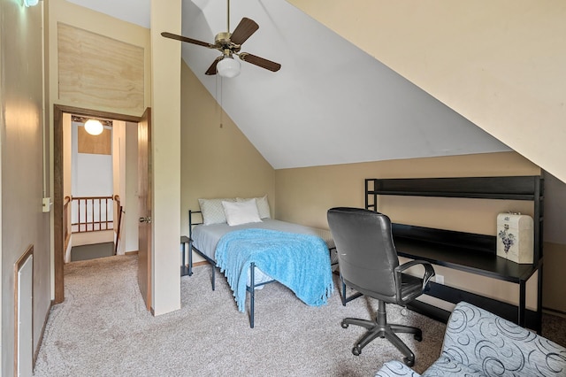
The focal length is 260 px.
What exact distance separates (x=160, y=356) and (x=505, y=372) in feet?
6.79

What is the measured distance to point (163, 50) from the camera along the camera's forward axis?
2424mm

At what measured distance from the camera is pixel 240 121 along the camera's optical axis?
422cm

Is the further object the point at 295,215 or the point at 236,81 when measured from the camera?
the point at 295,215

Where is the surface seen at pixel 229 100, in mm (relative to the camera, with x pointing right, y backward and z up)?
(-825, -3979, 1357)

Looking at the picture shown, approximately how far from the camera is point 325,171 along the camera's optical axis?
12.3ft

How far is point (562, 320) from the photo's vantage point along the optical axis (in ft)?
7.34

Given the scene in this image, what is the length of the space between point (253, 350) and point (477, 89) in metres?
2.10

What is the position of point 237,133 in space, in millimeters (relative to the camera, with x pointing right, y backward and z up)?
(-772, -4371, 937)

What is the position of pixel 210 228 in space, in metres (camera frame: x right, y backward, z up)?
(-0.99, -3.50, -0.55)

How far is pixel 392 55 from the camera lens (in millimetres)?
924

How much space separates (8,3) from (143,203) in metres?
1.91

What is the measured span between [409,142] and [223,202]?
2.64 meters

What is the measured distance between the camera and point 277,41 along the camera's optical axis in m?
2.61

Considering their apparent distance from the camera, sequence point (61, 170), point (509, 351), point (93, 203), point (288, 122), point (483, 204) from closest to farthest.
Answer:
point (509, 351) → point (483, 204) → point (61, 170) → point (288, 122) → point (93, 203)

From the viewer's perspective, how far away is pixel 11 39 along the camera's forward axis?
1180mm

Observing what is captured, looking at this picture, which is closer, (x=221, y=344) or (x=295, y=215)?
(x=221, y=344)

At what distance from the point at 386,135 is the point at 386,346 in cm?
193

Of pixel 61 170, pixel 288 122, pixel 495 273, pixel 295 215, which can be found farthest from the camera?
pixel 295 215

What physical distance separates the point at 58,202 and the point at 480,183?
159 inches

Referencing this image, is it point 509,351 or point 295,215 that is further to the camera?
point 295,215

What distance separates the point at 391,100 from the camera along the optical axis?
2.36 m

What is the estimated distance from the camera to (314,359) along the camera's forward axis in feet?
6.14
